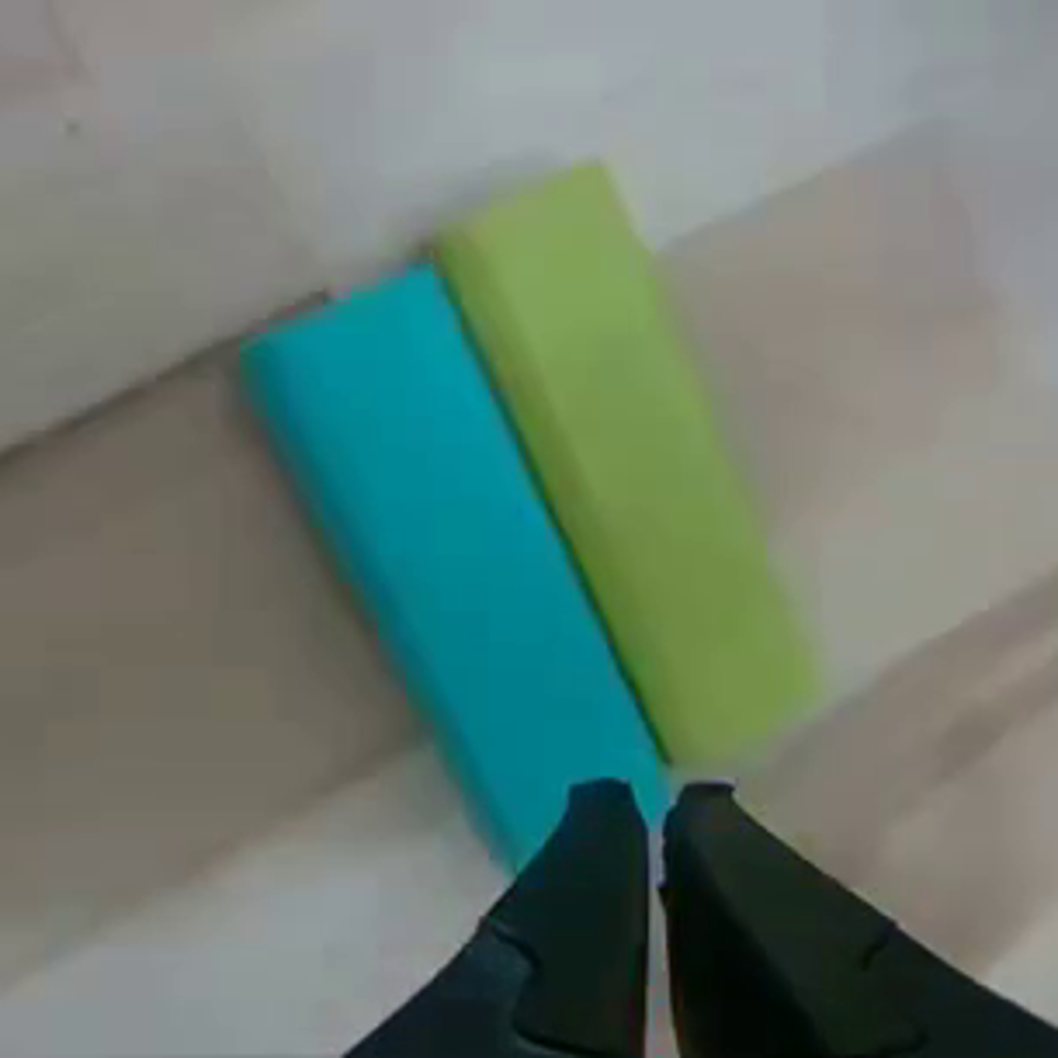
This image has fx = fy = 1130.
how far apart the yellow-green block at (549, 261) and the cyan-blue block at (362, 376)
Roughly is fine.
27 mm.
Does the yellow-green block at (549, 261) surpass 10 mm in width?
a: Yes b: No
a
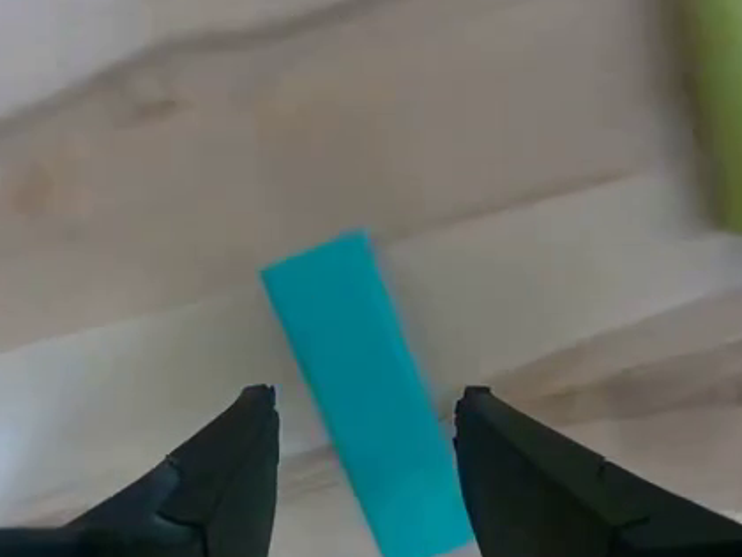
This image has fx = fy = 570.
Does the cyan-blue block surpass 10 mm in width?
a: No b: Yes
b
